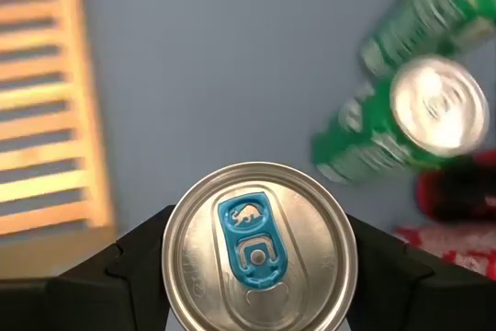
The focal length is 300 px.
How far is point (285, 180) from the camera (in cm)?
8.7
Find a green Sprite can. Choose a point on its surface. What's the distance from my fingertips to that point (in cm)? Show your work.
Where the fingertips would meet: at (250, 219), depth: about 11.0 cm
Green Sprite can: at (411, 123), depth: about 16.2 cm
Forward = object depth - fingertip depth = 16.2 - 11.0 = 5.2 cm
Right of the fingertips: about 9.3 cm
Down from the fingertips: about -4.3 cm
Distance = sqrt(forward^2 + right^2 + down^2) = sqrt(5.2^2 + 9.3^2 + (-4.3)^2) = 11.5 cm
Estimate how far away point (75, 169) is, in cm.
25.9
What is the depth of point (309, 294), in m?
0.079
